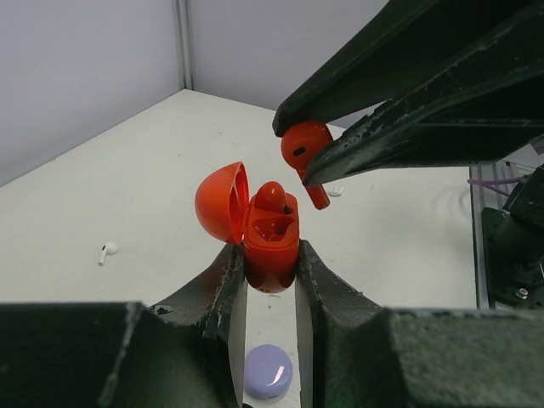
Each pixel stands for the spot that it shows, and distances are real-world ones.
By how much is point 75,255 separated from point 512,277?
579mm

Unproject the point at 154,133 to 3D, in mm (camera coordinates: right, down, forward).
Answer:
(-243, -151, 683)

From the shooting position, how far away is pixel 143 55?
736 millimetres

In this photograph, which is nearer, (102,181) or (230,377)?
(230,377)

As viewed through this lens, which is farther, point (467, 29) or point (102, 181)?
point (102, 181)

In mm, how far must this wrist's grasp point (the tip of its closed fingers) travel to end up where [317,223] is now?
366

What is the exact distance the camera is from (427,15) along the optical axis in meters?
0.085

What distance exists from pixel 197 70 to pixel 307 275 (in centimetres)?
88.9

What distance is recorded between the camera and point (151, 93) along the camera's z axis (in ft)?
2.615

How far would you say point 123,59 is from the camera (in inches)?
27.21

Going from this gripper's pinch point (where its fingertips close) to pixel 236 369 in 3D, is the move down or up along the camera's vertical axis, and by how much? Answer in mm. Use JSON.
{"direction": "down", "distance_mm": 27}

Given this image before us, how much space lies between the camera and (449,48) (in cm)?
10.5

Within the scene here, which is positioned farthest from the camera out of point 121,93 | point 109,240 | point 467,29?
point 121,93

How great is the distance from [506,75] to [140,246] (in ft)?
1.457

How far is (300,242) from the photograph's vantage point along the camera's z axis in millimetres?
138

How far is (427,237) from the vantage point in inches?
19.80

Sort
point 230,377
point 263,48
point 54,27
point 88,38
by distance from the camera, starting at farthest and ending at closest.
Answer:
point 263,48 → point 88,38 → point 54,27 → point 230,377

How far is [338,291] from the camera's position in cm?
8.8

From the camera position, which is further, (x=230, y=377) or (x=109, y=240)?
(x=109, y=240)

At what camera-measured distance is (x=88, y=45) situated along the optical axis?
0.609 m

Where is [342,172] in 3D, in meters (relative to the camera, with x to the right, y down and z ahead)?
(0.022, -0.011, 0.105)

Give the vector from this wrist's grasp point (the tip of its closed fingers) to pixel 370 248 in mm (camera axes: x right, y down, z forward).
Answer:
(140, 41, 326)

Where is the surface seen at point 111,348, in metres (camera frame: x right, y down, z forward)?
(-0.015, 0.014, 0.032)

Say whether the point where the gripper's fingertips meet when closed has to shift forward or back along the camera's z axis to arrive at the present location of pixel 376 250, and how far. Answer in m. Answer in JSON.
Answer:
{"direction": "forward", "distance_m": 0.325}

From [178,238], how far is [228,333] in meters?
0.407

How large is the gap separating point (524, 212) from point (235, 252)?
433mm

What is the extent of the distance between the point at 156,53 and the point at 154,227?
49.7cm
